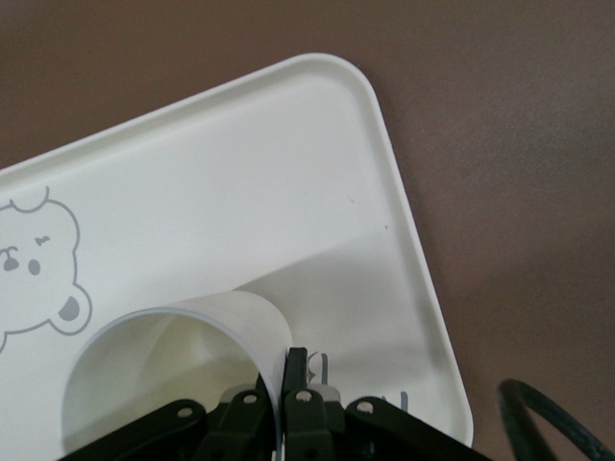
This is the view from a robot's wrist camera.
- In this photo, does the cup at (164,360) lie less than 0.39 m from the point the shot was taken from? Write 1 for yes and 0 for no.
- 1
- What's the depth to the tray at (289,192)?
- 0.197 m
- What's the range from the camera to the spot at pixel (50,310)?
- 0.223 m
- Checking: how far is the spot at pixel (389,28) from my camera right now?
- 0.191 m
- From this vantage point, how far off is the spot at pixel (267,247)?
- 0.200 m
